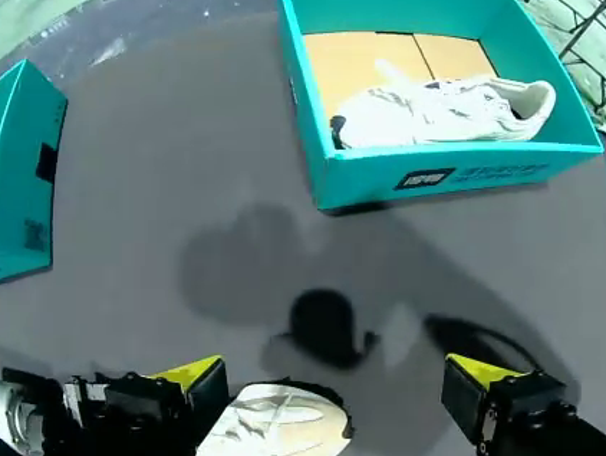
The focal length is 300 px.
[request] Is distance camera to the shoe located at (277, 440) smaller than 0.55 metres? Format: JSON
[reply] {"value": true}
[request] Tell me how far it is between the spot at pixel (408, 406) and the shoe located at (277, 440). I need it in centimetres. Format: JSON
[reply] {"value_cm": 16.8}
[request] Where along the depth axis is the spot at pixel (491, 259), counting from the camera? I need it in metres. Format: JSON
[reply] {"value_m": 0.342}
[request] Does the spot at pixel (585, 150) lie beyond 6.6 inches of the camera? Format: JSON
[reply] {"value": true}
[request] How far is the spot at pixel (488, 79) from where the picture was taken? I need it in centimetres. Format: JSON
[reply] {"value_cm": 29.5}
